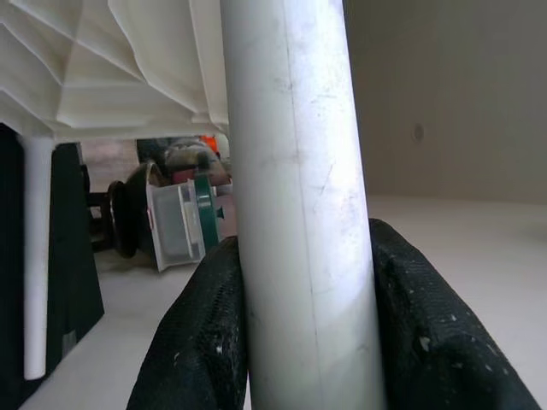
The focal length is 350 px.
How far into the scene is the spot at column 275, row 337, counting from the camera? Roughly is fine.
About 7 centimeters.

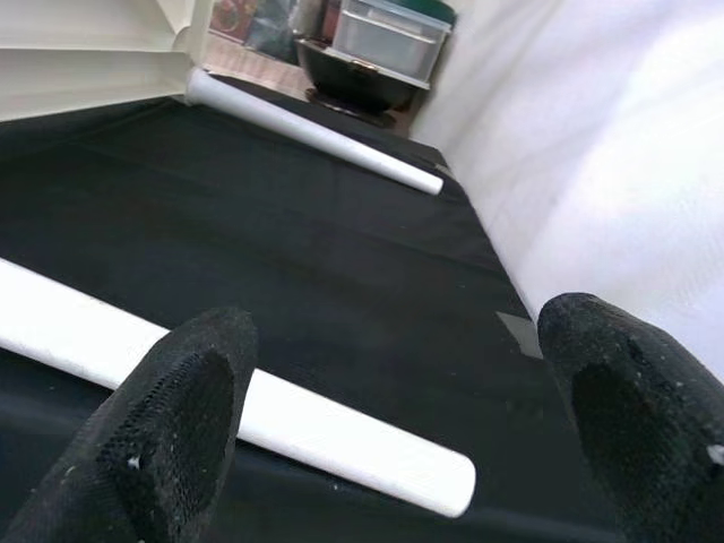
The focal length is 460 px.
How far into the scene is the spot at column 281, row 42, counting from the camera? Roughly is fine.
About 140 centimeters.

